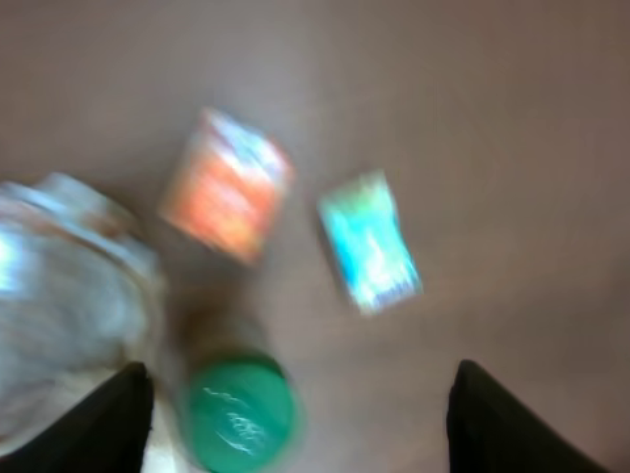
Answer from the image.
**Question:** Tell me the distance from the viewpoint to point (339, 88).
[1] 16 centimetres
[2] 31 centimetres
**Answer:** [2]

**Question:** Let me know whether point (302, 431) is farther from the camera than 20 centimetres.
[1] Yes
[2] No
**Answer:** [1]

**Question:** How far off is point (567, 154) from point (302, 431)?
[1] 31 centimetres
[2] 15 centimetres
[3] 67 centimetres
**Answer:** [1]

